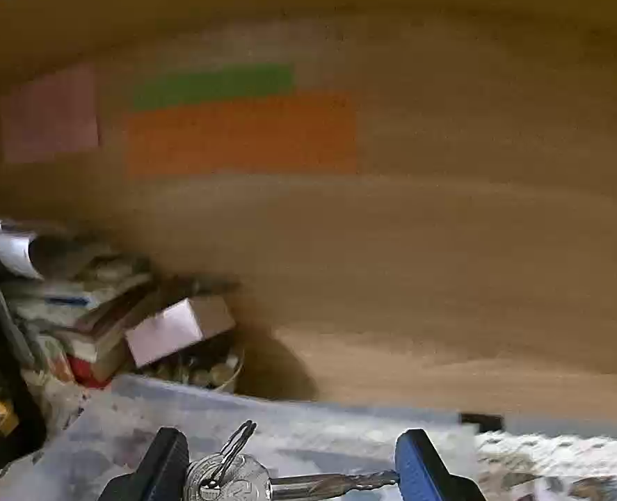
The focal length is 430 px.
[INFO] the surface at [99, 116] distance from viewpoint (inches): 14.1
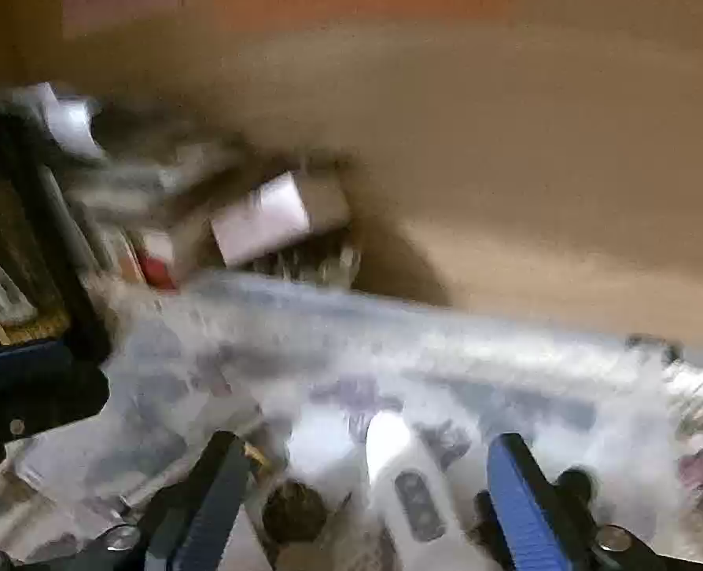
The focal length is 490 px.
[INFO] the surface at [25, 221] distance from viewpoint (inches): 10.2
